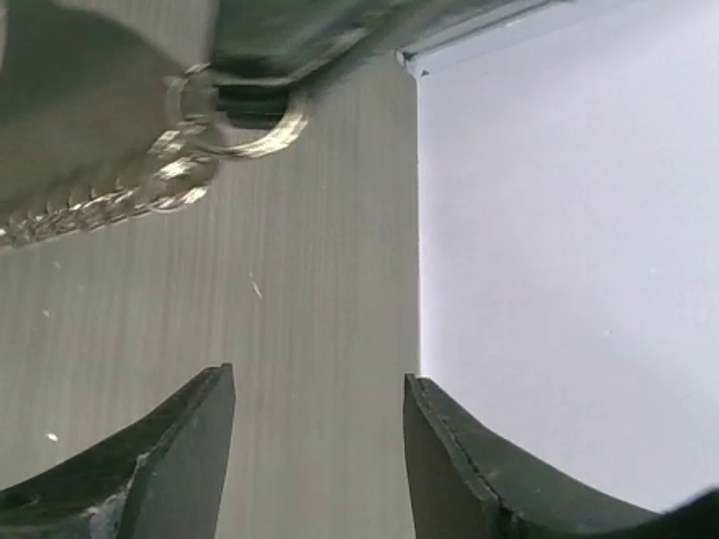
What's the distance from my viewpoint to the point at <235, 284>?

565 mm.

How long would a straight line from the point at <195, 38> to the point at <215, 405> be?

520 mm.

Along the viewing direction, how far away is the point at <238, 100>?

113 mm.

